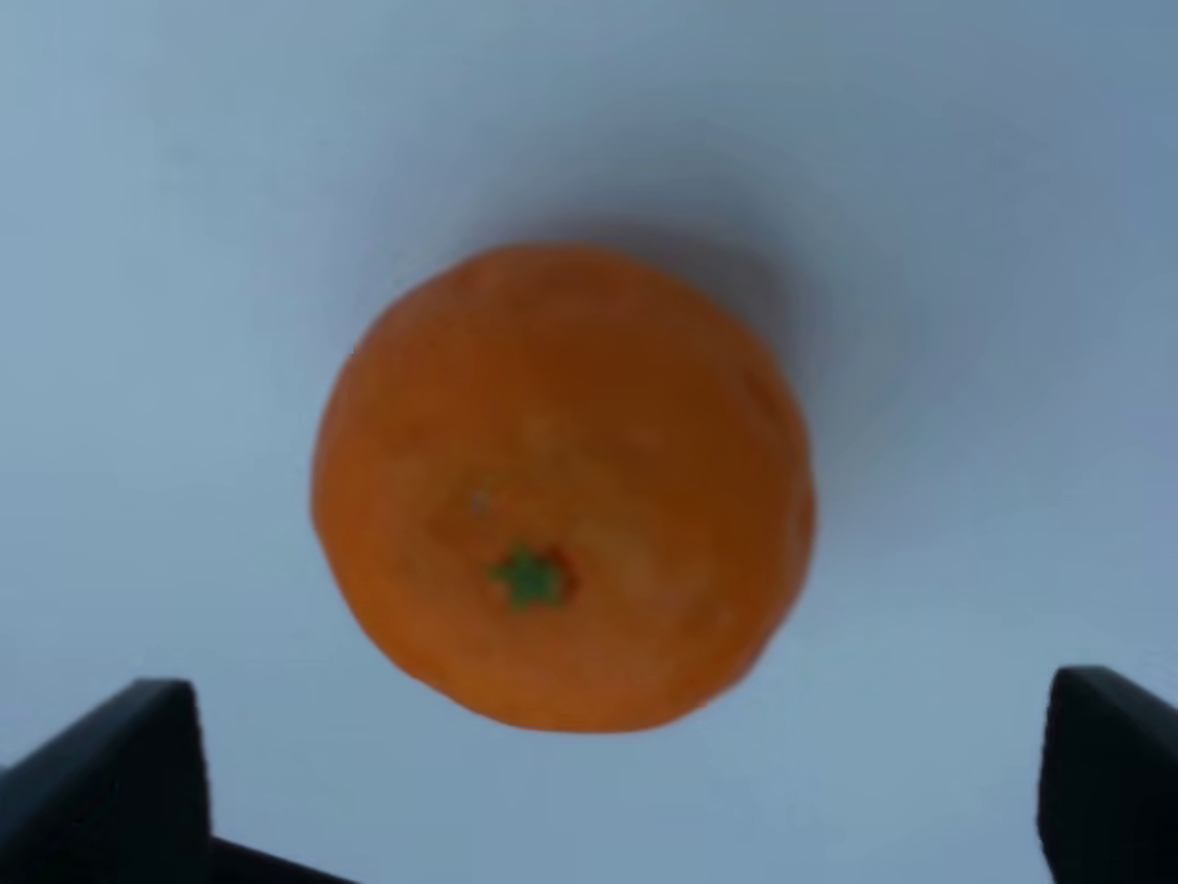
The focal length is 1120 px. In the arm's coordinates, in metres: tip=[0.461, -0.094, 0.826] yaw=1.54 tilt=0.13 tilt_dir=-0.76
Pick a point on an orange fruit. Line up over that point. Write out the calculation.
Orange fruit: pixel (562, 490)
Spot straight below the gripper: (626, 553)
Gap right in the picture ≈ -0.009 m
Gap up in the picture ≈ 0.009 m
Picture right, in the arm's axes = (cos(yaw), sin(yaw)) = (cos(1.54), sin(1.54)) = (0.031, 1.000)
Picture up, in the arm's axes = (-sin(yaw), cos(yaw)) = (-1.000, 0.031)
Move = gap right × picture right + gap up × picture up = -0.009 × (0.031, 1.000) + 0.009 × (-1.000, 0.031) = (-0.009, -0.009) m
New position = tip + move = (0.461, -0.094) + (-0.009, -0.009) = (0.452, -0.103) m
Length of the move = √((-0.009)² + (-0.009)²) = 0.013 m
Lined up before the move (within 0.02 m)? 0.013 < 0.02, so yes
